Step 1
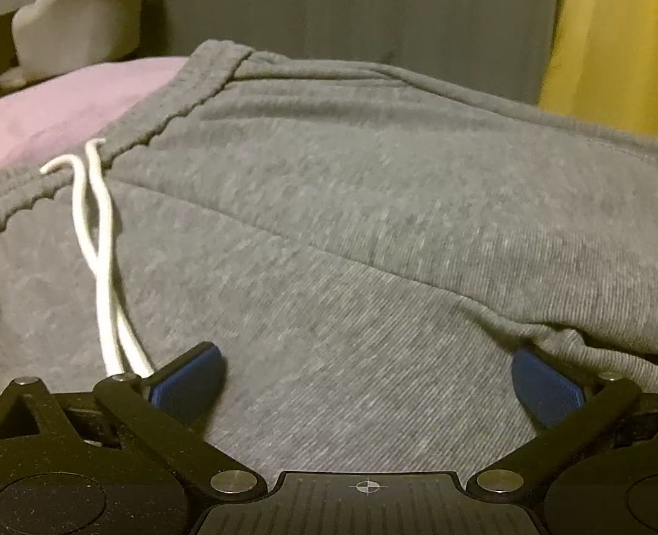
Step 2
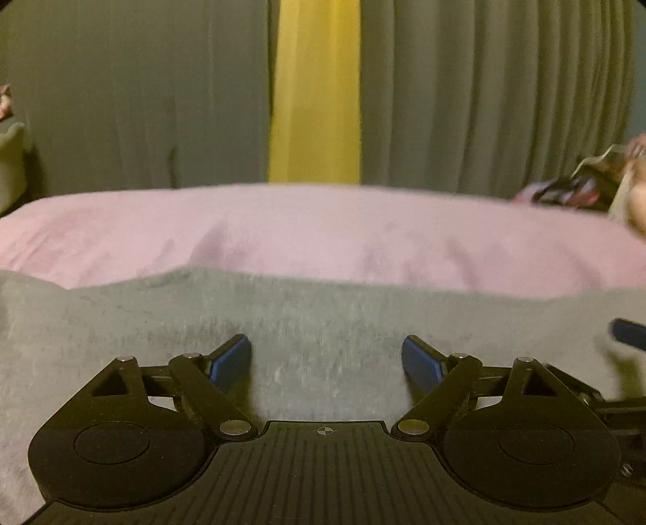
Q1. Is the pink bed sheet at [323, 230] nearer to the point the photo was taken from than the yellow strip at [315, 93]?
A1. yep

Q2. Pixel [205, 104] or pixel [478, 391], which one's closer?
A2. pixel [478, 391]

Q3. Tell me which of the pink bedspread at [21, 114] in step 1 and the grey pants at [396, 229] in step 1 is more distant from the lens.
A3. the pink bedspread

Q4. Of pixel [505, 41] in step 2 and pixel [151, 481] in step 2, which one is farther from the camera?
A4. pixel [505, 41] in step 2

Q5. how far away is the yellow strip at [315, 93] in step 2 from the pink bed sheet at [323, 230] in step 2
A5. 31.3 inches

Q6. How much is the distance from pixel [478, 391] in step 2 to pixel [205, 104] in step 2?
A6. 45.3 inches

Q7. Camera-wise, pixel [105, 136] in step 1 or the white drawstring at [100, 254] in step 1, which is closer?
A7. the white drawstring at [100, 254] in step 1

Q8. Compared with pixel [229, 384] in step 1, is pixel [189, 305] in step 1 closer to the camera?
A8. nope

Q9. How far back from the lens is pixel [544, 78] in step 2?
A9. 33.7 inches

